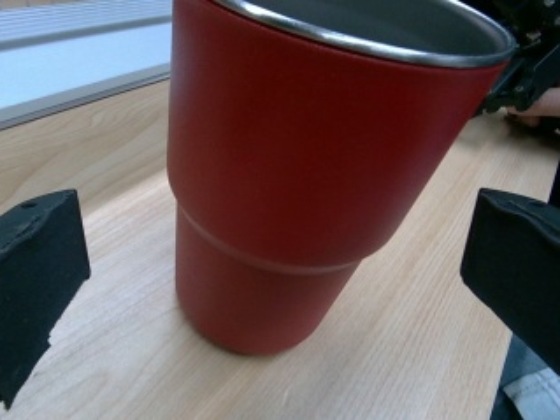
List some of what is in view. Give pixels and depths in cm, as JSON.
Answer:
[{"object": "tumbler", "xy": [297, 166], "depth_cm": 8.8}]

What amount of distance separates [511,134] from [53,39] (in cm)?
44.5

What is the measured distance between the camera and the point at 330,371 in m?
0.17

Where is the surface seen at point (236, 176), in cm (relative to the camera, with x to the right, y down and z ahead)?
(-1.1, -0.8, 9.5)

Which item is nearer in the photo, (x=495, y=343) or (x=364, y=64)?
(x=364, y=64)

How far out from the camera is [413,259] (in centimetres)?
23.3

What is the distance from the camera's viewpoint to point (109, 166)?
22.5 centimetres

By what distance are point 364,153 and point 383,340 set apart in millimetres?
127

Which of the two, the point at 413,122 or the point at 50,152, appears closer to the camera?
the point at 413,122

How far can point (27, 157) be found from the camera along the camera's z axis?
0.21 m

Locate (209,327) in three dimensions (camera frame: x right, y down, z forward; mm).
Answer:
(-28, 47, 151)

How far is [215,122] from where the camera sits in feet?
0.29

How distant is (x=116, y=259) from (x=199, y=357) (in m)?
0.06

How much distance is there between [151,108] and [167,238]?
0.13 metres

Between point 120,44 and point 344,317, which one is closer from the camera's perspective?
point 344,317

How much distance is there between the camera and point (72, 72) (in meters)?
0.27

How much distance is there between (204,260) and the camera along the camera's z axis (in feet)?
0.42

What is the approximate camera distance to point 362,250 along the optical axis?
112 millimetres
